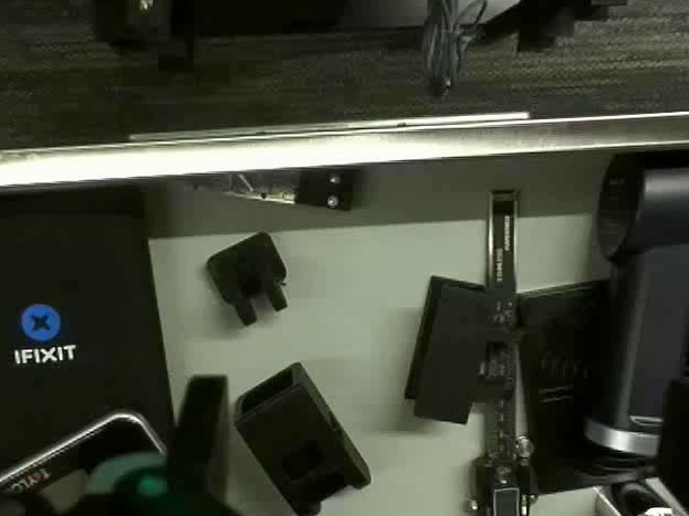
**Question:** What distance separates the black block located at (293, 434) from the camera?
**Answer:** 17.7 inches.

**Question:** The black block located at (293, 434) — how wide is it in reality?
**Answer:** 1.9 inches.

**Question:** longest dimension the black block located at (293, 434)
**Answer:** 2.9 inches.

